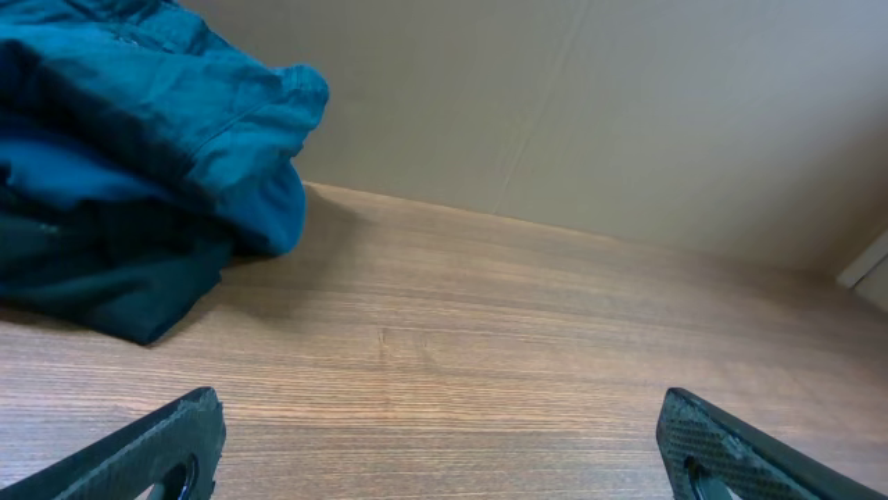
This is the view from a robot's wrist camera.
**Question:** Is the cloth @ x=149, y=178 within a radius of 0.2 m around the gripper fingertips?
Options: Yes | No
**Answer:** No

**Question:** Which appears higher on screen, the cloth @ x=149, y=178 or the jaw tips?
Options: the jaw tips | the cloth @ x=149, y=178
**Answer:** the cloth @ x=149, y=178

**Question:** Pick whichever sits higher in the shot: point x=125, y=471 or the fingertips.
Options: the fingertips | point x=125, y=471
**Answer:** the fingertips

